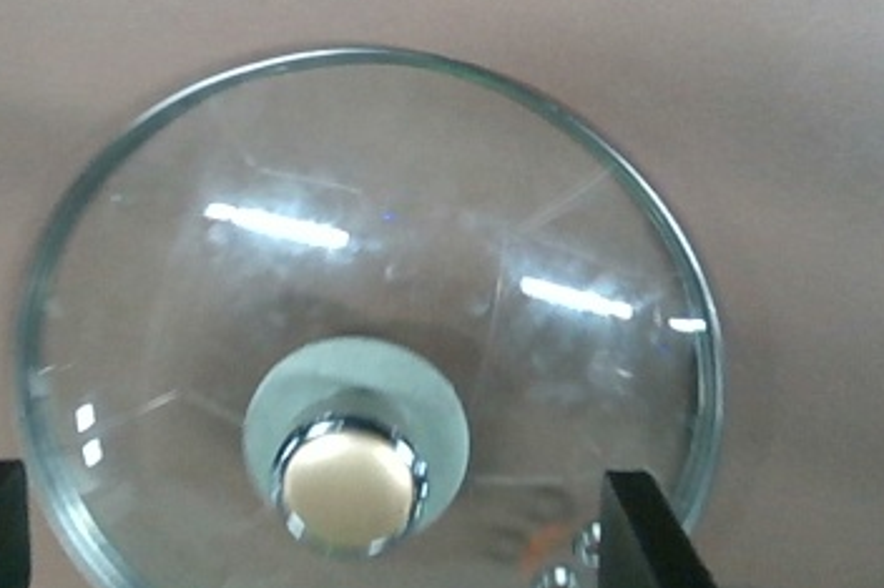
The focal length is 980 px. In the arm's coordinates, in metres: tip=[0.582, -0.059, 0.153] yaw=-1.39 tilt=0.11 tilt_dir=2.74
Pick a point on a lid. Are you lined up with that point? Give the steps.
Lid: at (370, 219)
Spot straight below the gripper: (376, 254)
Offset right in the image: about -0.002 m
Offset up in the image: about 0.013 m
Image right, in the arm's axes = (cos(yaw), sin(yaw)) = (cos(-1.39), sin(-1.39)) = (0.180, -0.984)
Image up, in the arm's axes = (-sin(yaw), cos(yaw)) = (0.984, 0.180)
Move = offset right * image right + offset up * image up = -0.002 * (0.180, -0.984) + 0.013 * (0.984, 0.180) = (0.012, 0.004) m
Goal = tip + move = (0.582, -0.059) + (0.012, 0.004) = (0.594, -0.055) m
Distance to move = sqrt(0.012^2 + 0.004^2) = 0.013 m
Lined up (within 0.02 m)? 0.013 < 0.02, so yes
